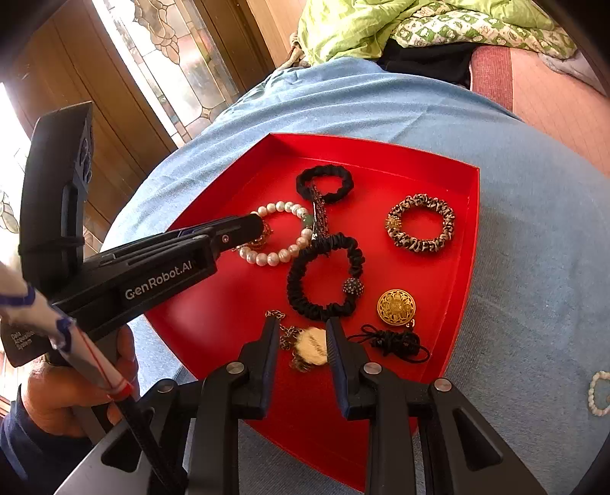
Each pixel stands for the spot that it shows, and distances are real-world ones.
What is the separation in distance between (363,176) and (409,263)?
106mm

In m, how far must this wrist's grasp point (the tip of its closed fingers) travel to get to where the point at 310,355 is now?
0.019

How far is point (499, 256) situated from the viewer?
0.137 metres

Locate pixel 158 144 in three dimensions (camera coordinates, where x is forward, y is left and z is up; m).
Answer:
(0.669, 0.532, 0.439)

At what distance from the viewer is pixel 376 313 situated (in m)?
0.141

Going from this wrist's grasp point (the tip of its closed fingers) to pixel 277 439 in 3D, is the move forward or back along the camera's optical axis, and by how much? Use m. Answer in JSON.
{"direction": "back", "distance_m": 0.043}

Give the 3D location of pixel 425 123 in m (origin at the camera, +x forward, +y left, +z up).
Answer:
(0.261, -0.182, 0.203)

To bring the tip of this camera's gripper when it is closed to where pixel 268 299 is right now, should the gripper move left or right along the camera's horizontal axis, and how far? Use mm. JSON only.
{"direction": "left", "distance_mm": 24}

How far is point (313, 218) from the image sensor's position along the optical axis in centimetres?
18.4

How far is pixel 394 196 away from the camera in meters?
0.192

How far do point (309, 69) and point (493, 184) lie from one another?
1.731 ft

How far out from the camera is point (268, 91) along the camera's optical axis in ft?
1.654

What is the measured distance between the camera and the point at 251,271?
18.4 cm

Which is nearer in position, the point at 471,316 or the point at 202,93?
the point at 471,316

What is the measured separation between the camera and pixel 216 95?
0.742 metres

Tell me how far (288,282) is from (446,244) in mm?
123

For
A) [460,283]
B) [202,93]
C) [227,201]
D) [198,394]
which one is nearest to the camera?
[198,394]

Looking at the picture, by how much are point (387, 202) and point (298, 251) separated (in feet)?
0.296

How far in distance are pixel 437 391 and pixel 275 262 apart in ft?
0.460

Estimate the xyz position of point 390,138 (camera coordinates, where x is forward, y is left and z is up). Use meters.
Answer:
(0.251, -0.113, 0.158)

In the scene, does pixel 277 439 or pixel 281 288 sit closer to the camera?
pixel 277 439

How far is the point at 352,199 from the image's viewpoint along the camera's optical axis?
20.1 cm

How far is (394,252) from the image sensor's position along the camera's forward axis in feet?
0.530

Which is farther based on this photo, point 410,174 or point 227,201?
point 227,201

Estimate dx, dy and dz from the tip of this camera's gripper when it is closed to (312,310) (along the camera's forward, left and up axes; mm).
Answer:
(17, -6, 6)

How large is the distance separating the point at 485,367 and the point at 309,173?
228 millimetres

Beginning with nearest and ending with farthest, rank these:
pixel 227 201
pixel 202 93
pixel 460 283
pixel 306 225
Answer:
pixel 460 283 < pixel 306 225 < pixel 227 201 < pixel 202 93
